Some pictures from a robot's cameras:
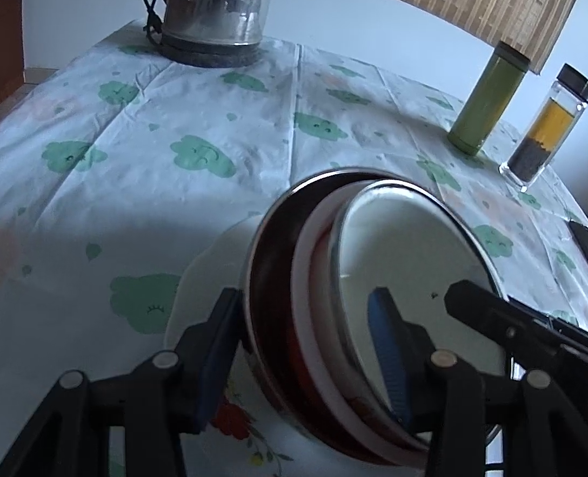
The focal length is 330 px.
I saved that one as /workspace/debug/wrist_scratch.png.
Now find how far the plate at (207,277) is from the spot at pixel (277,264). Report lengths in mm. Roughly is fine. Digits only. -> 53
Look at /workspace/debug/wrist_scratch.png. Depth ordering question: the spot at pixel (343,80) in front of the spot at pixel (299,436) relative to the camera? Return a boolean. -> false
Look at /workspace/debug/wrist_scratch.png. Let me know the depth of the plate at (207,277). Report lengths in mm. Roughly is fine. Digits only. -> 156
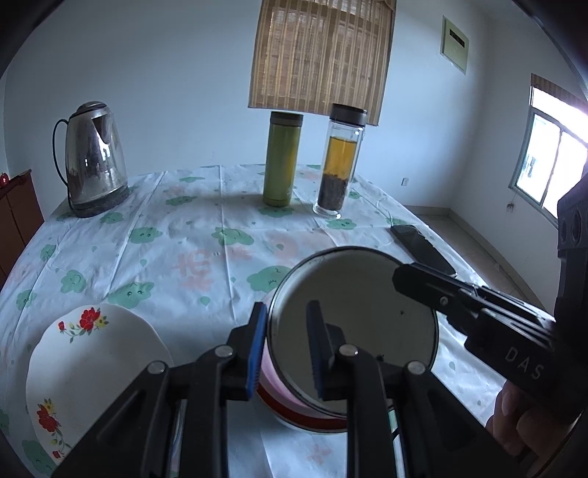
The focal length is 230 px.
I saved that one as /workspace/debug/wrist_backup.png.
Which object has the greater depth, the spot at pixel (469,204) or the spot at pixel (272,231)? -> spot at pixel (469,204)
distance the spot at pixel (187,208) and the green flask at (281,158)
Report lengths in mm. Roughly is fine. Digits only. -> 204
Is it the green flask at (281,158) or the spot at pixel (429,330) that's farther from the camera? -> green flask at (281,158)
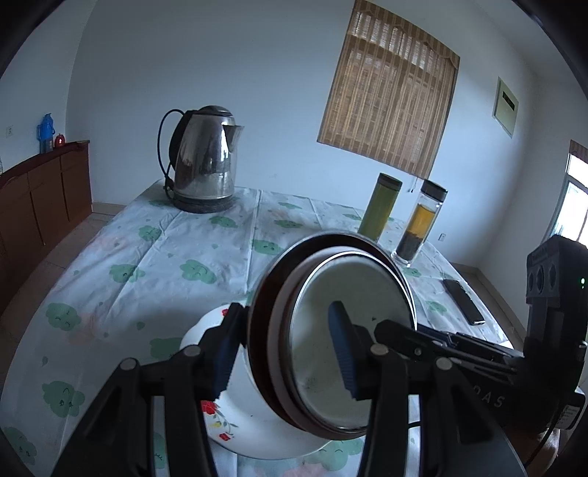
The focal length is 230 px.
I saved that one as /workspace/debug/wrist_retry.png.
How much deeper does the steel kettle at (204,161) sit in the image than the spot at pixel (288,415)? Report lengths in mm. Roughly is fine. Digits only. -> 371
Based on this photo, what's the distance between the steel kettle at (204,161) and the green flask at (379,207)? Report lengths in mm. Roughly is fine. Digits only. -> 421
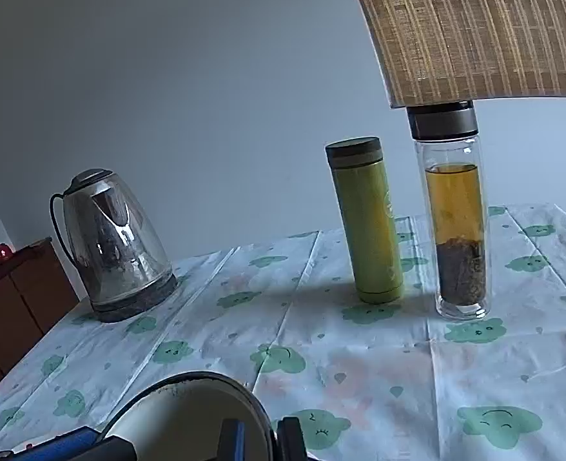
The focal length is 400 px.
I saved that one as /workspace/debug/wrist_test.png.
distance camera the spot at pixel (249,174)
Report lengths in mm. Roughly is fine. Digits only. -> 1895
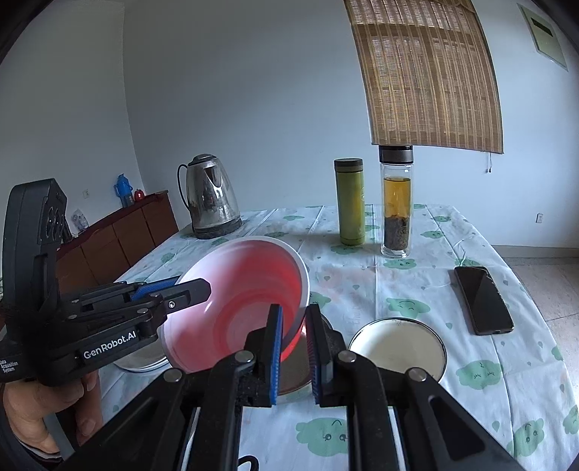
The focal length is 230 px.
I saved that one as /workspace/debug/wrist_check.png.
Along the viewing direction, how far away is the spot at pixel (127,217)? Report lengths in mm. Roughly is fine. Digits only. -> 1869
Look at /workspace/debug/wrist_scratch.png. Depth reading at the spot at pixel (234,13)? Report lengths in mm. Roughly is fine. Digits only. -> 375
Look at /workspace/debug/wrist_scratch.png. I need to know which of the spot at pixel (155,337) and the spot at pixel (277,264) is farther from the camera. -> spot at pixel (155,337)
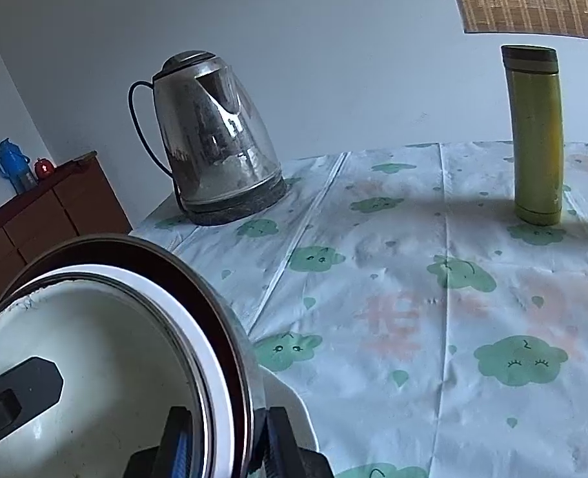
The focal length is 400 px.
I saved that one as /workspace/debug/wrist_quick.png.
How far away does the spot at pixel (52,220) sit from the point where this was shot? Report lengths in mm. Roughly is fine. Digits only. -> 1942
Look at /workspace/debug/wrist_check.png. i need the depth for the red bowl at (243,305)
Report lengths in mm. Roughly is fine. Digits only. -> 183
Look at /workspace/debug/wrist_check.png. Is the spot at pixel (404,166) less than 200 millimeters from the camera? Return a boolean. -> false
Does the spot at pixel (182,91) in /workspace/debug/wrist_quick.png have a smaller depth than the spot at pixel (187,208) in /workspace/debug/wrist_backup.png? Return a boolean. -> false
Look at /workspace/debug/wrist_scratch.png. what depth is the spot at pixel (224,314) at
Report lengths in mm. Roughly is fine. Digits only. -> 105
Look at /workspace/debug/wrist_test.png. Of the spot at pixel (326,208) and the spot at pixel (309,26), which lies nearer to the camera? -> spot at pixel (309,26)
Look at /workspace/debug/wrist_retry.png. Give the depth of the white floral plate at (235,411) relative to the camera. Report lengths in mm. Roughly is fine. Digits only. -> 163
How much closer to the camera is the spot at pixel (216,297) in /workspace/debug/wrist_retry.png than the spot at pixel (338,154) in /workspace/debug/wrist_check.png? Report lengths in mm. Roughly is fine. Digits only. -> 1412
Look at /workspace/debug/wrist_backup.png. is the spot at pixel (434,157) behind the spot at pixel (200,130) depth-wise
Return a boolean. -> true
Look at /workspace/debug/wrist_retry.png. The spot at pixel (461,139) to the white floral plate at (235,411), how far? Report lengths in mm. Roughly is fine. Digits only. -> 2660
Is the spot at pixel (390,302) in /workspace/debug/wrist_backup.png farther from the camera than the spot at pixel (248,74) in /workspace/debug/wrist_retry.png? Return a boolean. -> false
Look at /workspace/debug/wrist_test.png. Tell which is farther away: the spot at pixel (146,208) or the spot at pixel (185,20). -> spot at pixel (146,208)
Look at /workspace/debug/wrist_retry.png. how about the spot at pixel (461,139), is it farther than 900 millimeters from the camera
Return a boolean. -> true
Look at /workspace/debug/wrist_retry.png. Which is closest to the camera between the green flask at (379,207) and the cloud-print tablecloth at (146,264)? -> cloud-print tablecloth
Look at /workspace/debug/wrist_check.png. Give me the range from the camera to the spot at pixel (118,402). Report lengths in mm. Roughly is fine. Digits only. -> 191
